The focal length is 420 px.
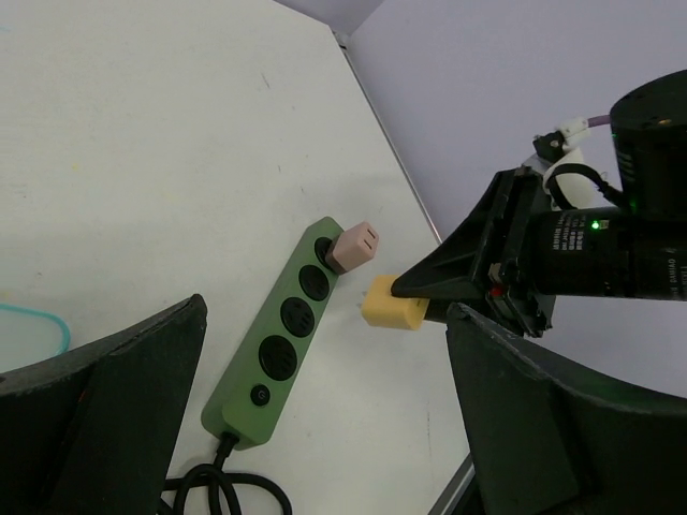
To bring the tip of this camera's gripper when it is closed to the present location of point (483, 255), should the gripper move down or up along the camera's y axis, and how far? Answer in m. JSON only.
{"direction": "up", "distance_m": 0.020}

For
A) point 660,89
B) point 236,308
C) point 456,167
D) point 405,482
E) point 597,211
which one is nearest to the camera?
point 660,89

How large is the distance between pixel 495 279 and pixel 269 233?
24.2 cm

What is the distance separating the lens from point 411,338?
0.530 meters

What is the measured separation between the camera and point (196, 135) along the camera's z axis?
40.9 cm

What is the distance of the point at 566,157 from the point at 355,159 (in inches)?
13.55

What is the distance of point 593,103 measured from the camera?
600 millimetres

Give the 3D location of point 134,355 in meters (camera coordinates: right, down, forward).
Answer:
(-0.049, 0.023, 0.099)

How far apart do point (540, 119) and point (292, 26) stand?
16.06 inches

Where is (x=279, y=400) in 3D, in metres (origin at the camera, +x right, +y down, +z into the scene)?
(-0.048, 0.107, 0.320)

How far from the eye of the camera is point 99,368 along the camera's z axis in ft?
0.280

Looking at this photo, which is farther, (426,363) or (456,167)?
(456,167)

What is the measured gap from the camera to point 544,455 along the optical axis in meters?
0.077

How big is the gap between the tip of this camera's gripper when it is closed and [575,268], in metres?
0.179

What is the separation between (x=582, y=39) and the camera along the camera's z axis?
0.593 m

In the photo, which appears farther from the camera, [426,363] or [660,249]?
[426,363]

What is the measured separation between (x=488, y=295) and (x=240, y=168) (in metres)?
0.284

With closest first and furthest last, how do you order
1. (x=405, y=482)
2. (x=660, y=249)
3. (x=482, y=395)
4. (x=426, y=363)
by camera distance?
(x=482, y=395) < (x=660, y=249) < (x=405, y=482) < (x=426, y=363)

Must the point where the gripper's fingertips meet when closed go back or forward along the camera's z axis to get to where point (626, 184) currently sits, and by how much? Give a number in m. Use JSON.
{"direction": "forward", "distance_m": 0.065}

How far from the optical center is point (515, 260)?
253 millimetres

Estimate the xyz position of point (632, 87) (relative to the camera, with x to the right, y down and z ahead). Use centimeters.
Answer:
(39.8, -23.7, 56.9)

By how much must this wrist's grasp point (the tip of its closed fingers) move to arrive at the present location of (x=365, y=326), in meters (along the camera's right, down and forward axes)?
(0.032, 0.057, 0.325)

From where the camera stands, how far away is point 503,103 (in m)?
0.671

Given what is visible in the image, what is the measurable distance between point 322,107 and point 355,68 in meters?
0.249

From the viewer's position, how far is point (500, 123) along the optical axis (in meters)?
0.678

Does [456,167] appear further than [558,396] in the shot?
Yes

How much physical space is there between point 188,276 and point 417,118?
22.20 inches
